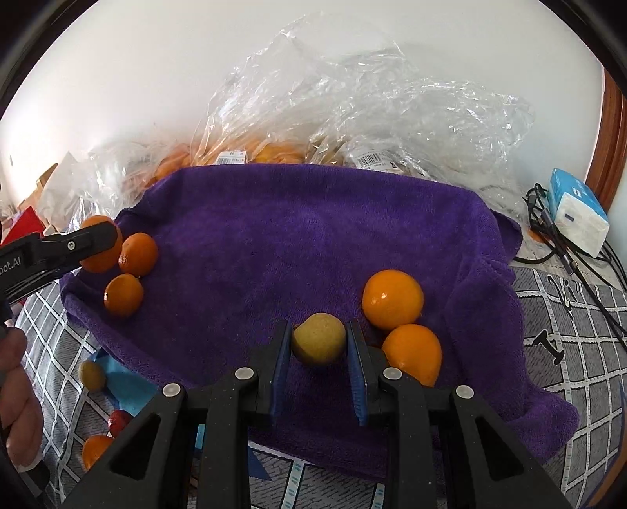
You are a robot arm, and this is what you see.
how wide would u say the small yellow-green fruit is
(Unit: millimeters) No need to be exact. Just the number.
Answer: 27
